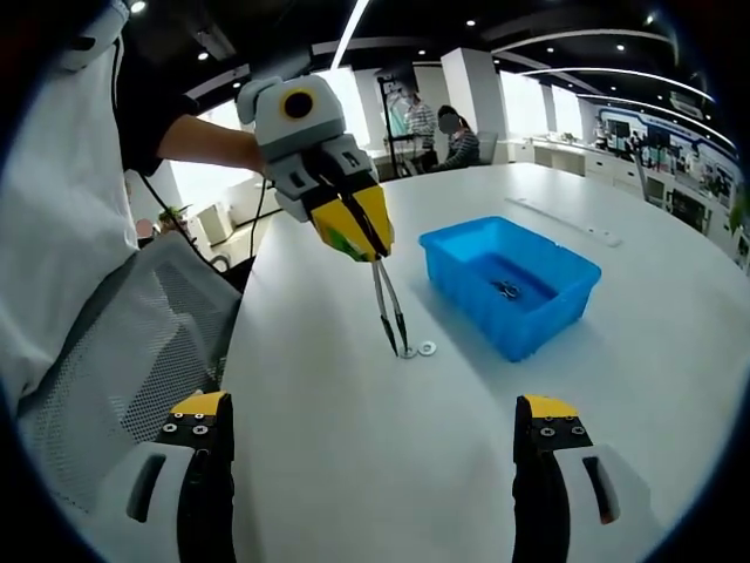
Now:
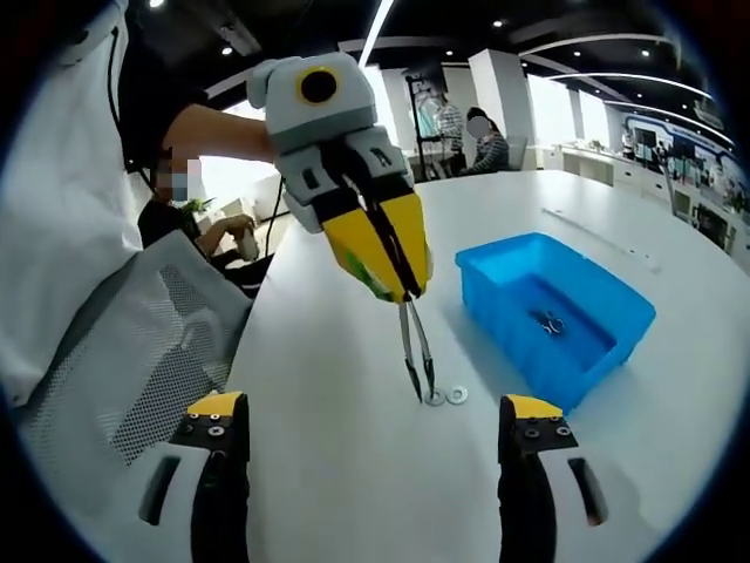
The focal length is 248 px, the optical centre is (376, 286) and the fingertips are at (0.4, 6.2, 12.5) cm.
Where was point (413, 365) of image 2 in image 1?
[387, 318]
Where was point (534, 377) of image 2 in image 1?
[493, 331]
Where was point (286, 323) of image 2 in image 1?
[273, 312]
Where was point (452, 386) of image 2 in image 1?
[423, 341]
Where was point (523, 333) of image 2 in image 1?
[482, 299]
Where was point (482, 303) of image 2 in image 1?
[445, 276]
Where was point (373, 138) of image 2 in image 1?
[343, 144]
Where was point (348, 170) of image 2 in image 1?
[324, 171]
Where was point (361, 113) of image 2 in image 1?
[333, 124]
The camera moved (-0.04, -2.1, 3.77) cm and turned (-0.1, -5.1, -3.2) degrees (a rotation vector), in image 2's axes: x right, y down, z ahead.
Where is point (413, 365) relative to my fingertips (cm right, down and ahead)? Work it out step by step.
In image 1: (387, 318)
Lens distortion: small
Corrected for the turn = (387, 318) rotated by (0.1, 5.1, 3.2) degrees = (407, 319)
Disparity in y = 319 - 365 = -46 px
Pixels from centre = 319 - 286 = 33 px
Depth = (focal length * move down - pixels from centre * move ahead) / disparity = (248 * (-2.1) - 33 * 3.77) / (-46) = (-520.8 - 124.41) / (-46) = -645.21 / (-46) = 14.0 cm
Right of the camera ~ 2.2 cm
Down from the camera ~ 4.6 cm
From the fingertips = (right, down, depth) - fingertips = (2.2, 4.6, 14.0) - (0.4, 6.2, 12.5) = (1.8, -1.6, 1.5) cm
Between the fingers? maybe
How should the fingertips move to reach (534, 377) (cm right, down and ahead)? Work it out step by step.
In image 1: (493, 331)
Lens distortion: too large to triangulate
Estimated depth ~ 13.8 cm
Right of the camera ~ 10.9 cm
Down from the camera ~ 6.2 cm
From the fingertips = (right, down, depth) - fingertips = (10.9, 6.2, 13.8) - (0.4, 6.2, 12.5) = (10.5, 0.0, 1.3) cm
Between the fingers? no
